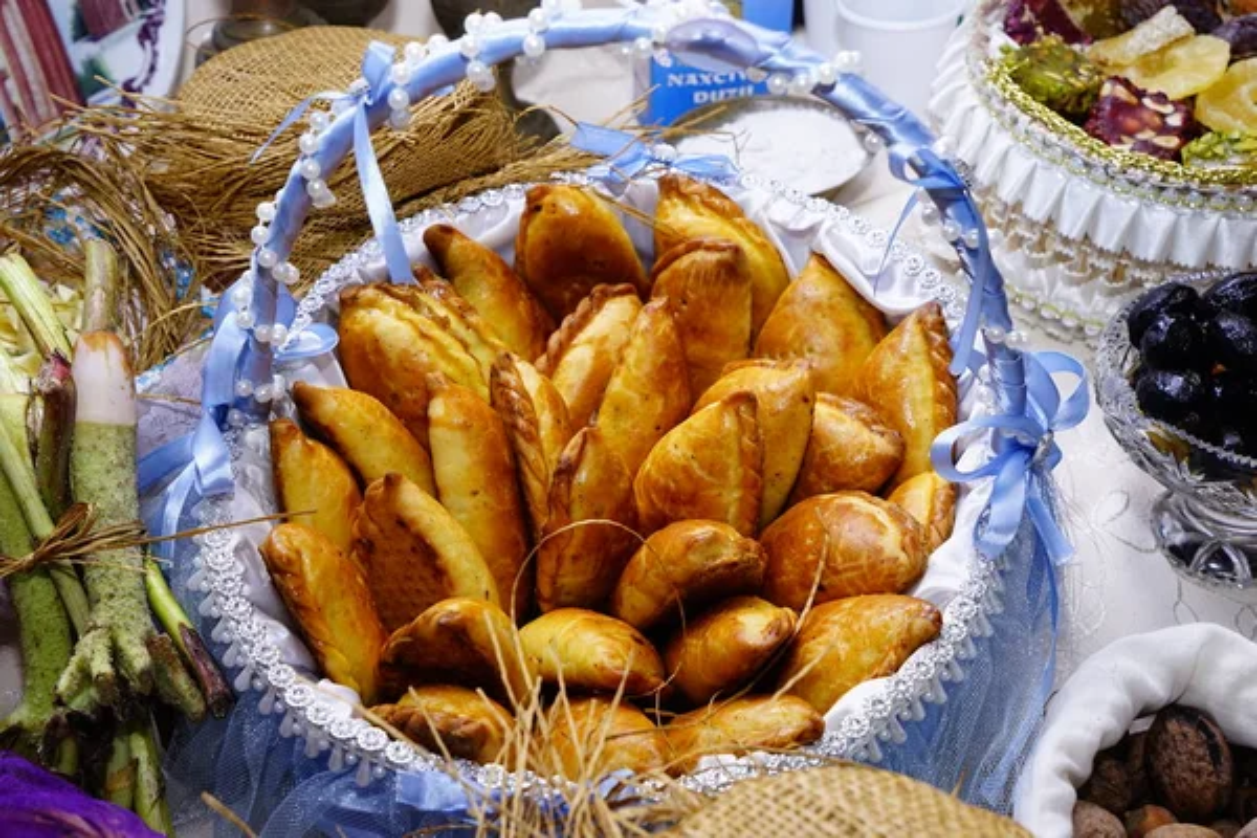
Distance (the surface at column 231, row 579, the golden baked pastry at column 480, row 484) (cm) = 11
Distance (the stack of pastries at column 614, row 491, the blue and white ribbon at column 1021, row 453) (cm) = 17
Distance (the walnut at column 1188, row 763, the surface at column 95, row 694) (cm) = 44
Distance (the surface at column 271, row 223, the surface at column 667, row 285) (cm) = 20
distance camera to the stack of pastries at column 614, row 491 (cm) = 87
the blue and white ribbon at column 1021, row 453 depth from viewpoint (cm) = 87
